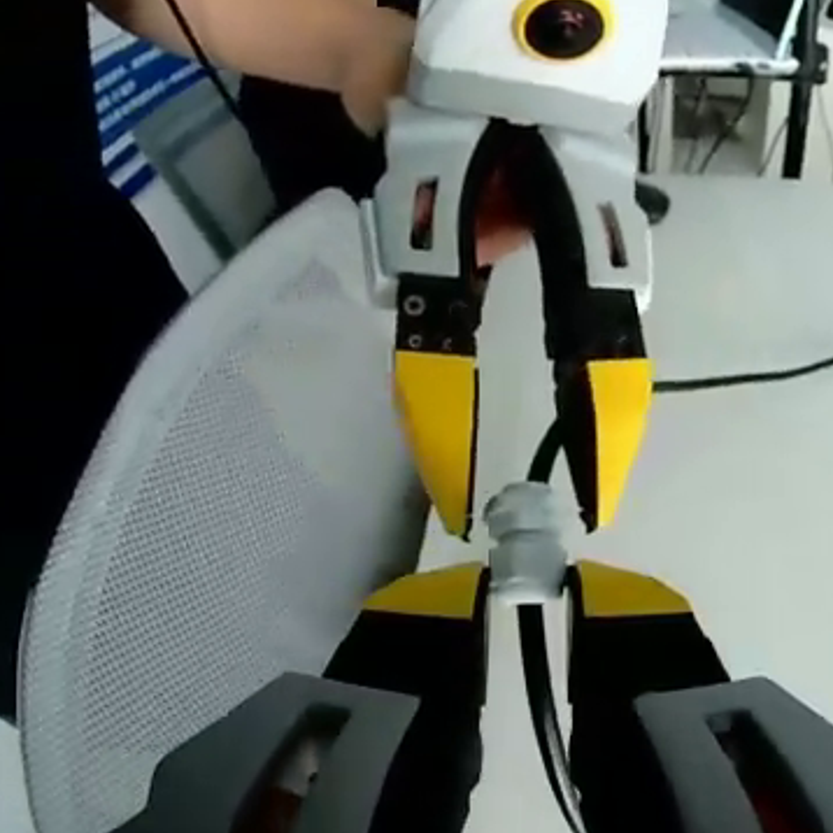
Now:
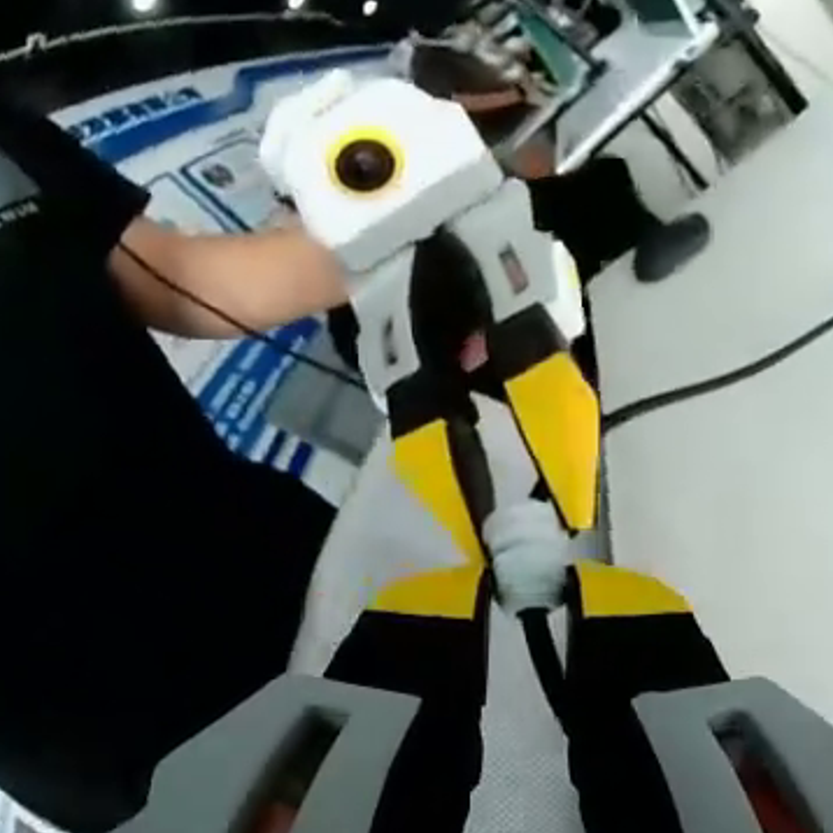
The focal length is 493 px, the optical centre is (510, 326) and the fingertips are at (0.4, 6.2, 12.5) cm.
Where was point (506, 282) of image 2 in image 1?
[604, 245]
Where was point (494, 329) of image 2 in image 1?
[581, 289]
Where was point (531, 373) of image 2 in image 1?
[614, 366]
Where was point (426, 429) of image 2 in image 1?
[451, 361]
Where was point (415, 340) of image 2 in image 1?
[459, 235]
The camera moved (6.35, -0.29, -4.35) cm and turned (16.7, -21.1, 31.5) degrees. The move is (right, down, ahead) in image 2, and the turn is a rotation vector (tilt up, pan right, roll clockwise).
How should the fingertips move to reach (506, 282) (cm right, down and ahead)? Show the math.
Match in image 1: (604, 245)
Lens distortion: small
Without the rotation = (604, 245) rotated by (-16.7, 21.1, -31.5) degrees = (777, 288)
Shift in x = 777 - 506 = 271 px
Pixels from centre = 777 - 510 = 267 px
Depth = (focal length × move right - pixels from centre × move ahead) / shift = (493 × 6.35 - 267 × (-4.35)) / 271 = (3130.55 - (-1161.45)) / 271 = 4292 / 271 = 15.8 cm
Right of the camera = (x - centre x) × depth / focal length = (506 - 510) × 15.8 / 493 = -0.1 cm
Down from the camera = (y - centre y) × depth / focal length = (282 - 326) × 15.8 / 493 = -1.4 cm
From the fingertips = (right, down, depth) - fingertips = (-0.1, -1.4, 15.8) - (0.4, 6.2, 12.5) = (-0.5, -7.6, 3.3) cm
Between the fingers? no
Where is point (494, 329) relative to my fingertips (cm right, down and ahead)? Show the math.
Match in image 1: (581, 289)
Lens distortion: small
Without the rotation = (581, 289) rotated by (-16.7, 21.1, -31.5) degrees = (785, 342)
Shift in x = 785 - 494 = 291 px
Pixels from centre = 785 - 510 = 275 px
Depth = (focal length × move right - pixels from centre × move ahead) / shift = (493 × 6.35 - 275 × (-4.35)) / 291 = (3130.55 - (-1196.25)) / 291 = 4326.8 / 291 = 14.9 cm
Right of the camera = (x - centre x) × depth / focal length = (494 - 510) × 14.9 / 493 = -0.5 cm
Down from the camera = (y - centre y) × depth / focal length = (329 - 326) × 14.9 / 493 = 0.1 cm
From the fingertips = (right, down, depth) - fingertips = (-0.5, 0.1, 14.9) - (0.4, 6.2, 12.5) = (-0.9, -6.1, 2.4) cm
Between the fingers? no
